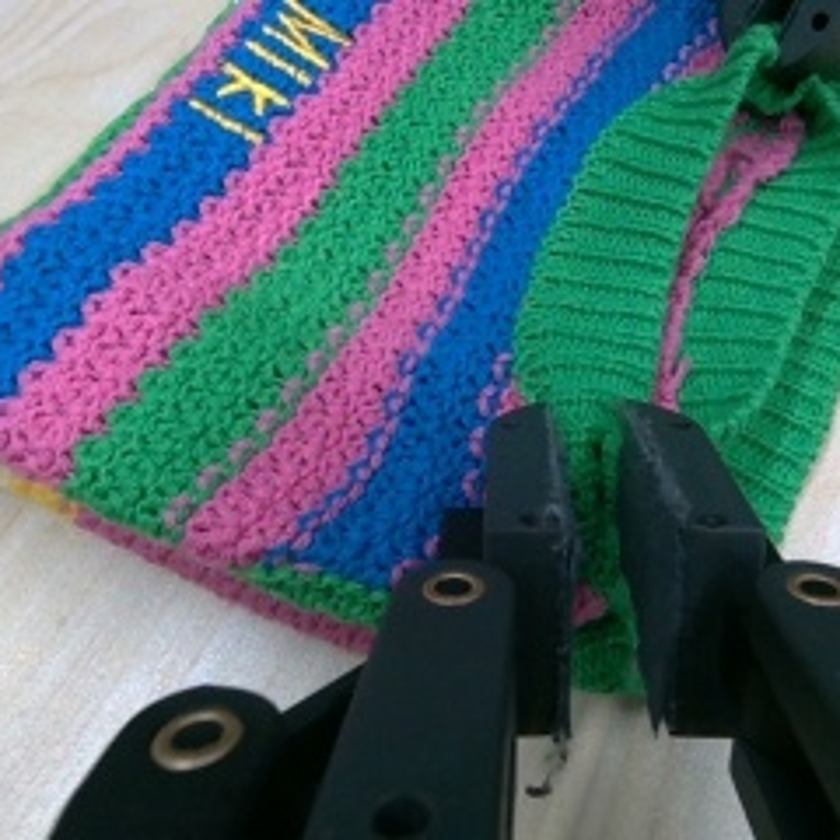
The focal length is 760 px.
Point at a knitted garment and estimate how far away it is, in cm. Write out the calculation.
Pixel: (442, 211)
Edge pixels: (65, 178), (827, 416)
Span in pixels = sqrt((827 - 65)^2 + (416 - 178)^2) = 798 px
Real span: about 11.9 cm
Distance from the camera = focal length * real span / span in pixels = 760 * 11.9 / 798 = 11.3 cm
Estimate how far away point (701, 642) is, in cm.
7.4
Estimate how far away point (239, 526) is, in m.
0.091
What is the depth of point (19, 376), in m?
0.093
